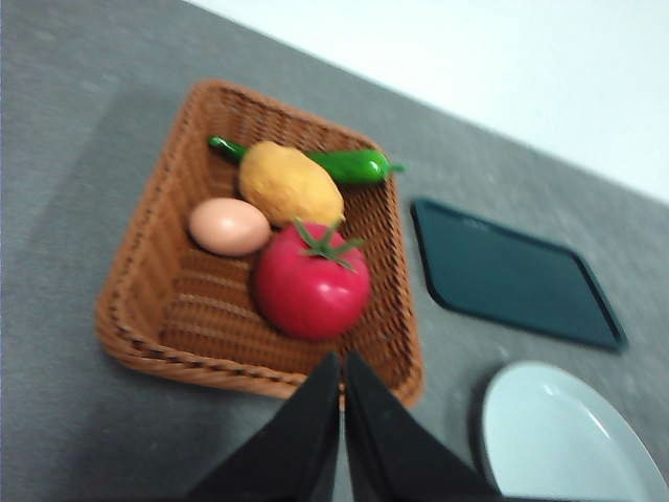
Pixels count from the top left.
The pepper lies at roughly 43.3 cm from the camera.
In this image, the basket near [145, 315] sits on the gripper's left.
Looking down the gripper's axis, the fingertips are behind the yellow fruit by 26.4 cm.
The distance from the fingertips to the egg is 24.0 cm.
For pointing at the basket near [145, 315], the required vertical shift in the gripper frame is down.
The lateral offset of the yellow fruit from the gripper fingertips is 4.1 cm to the left.
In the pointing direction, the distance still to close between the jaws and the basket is 15.0 cm.
